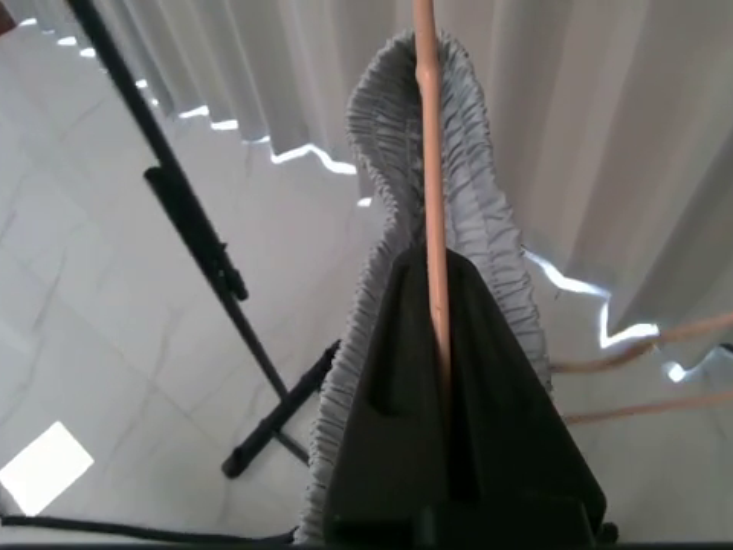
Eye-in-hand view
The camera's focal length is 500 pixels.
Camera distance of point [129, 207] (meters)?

1.67 m.

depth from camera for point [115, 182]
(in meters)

1.75 m from the camera.

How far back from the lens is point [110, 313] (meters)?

1.39 m from the camera.

